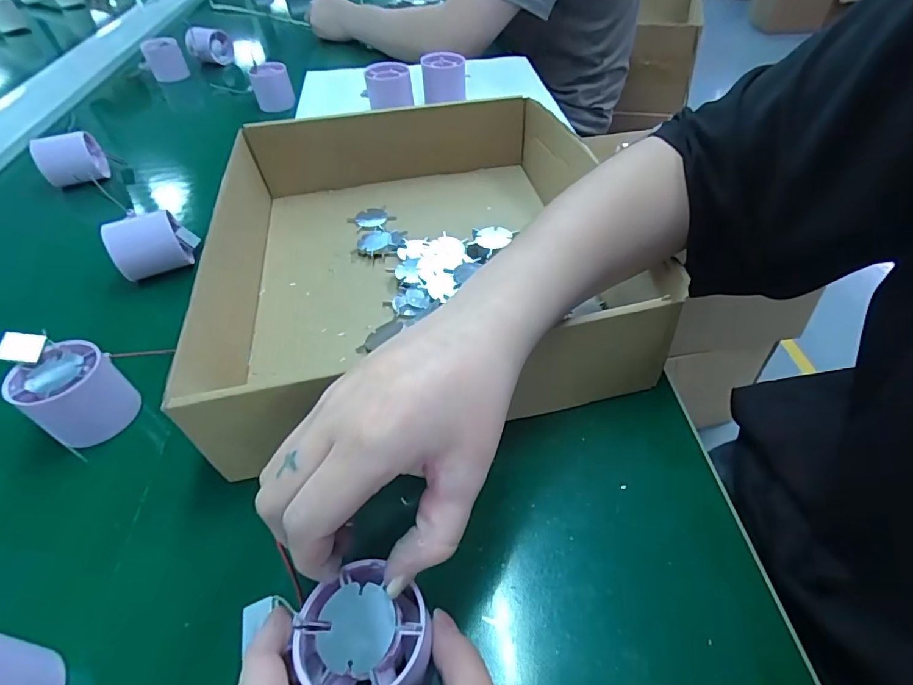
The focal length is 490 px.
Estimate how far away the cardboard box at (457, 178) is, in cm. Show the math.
Endpoints: (163, 389), (687, 276)
Actual span ≈ 45.0 cm
Apparent span = sqrt((687 - 163)^2 + (389 - 276)^2) = 536 px
Depth = focal length * actual span / apparent span = 490 * 45.0 / 536 = 41.1 cm
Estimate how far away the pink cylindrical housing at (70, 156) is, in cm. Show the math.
Endpoints: (36, 166), (105, 154)
Actual span ≈ 8.3 cm
Apparent span = sqrt((105 - 36)^2 + (166 - 154)^2) = 70 px
Depth = focal length * actual span / apparent span = 490 * 8.3 / 70 = 58.1 cm
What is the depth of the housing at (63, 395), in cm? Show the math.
Endpoints: (14, 365), (109, 440)
Actual span ≈ 8.4 cm
Apparent span = sqrt((109 - 14)^2 + (440 - 365)^2) = 121 px
Depth = focal length * actual span / apparent span = 490 * 8.4 / 121 = 34.0 cm
